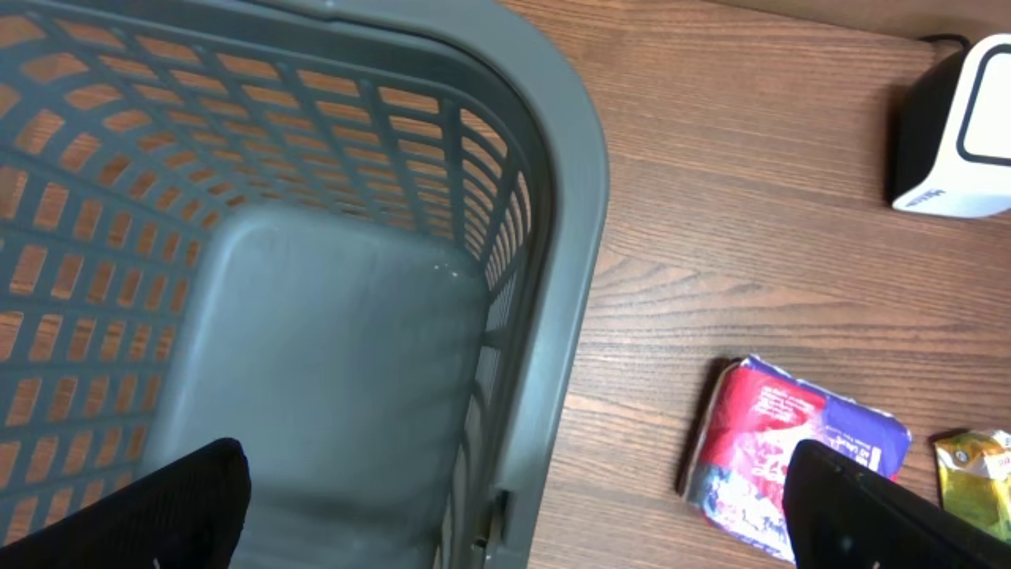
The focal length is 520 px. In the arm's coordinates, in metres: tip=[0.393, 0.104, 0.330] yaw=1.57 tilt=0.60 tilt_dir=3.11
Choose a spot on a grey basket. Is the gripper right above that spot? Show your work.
Grey basket: pixel (567, 236)
Spot straight below the gripper: (500, 432)
Gap right in the picture ≈ 0.018 m
Gap up in the picture ≈ 0.056 m
Picture right, in the arm's axes = (cos(yaw), sin(yaw)) = (cos(1.57), sin(1.57)) = (0.001, 1.000)
Picture up, in the arm's axes = (-sin(yaw), cos(yaw)) = (-1.000, 0.001)
Move = gap right × picture right + gap up × picture up = 0.018 × (0.001, 1.000) + 0.056 × (-1.000, 0.001) = (-0.056, 0.018) m
Target = tip + move = (0.393, 0.104) + (-0.056, 0.018) = (0.337, 0.122) m
Distance to move = √((-0.056)² + 0.018²) = 0.059 m
Lined up (within 0.02 m)? 0.059 ≥ 0.02, so no
